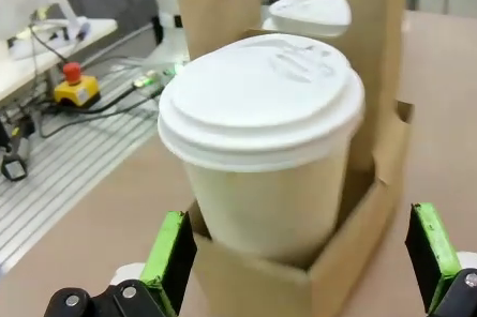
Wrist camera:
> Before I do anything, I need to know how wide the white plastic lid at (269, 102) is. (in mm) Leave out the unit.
84
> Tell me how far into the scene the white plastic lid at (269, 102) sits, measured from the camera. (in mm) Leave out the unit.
146
